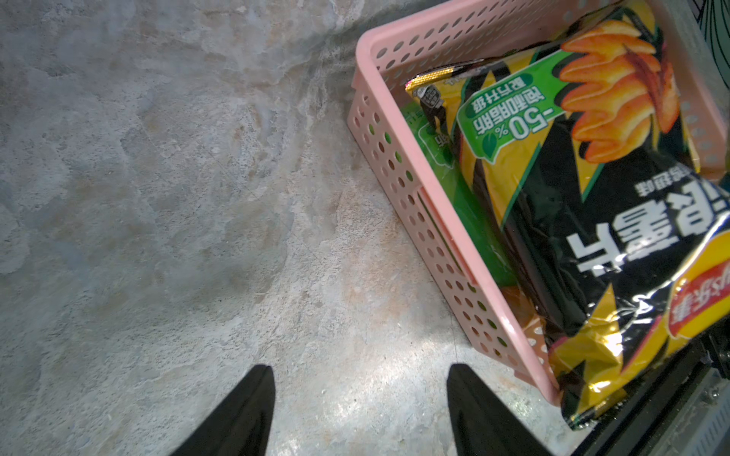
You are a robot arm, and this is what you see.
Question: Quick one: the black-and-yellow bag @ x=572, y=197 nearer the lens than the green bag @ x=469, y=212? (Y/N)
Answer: Y

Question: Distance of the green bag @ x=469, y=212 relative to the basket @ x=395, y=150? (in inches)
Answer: Estimated: 3 inches.

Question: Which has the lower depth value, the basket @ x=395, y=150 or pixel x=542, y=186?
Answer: Pixel x=542, y=186 sits closer.

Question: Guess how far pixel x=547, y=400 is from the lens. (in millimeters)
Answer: Maybe 165 millimeters.

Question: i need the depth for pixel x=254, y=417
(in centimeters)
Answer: It's about 8 centimeters away.

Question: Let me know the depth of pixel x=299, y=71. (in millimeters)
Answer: That's 229 millimeters.

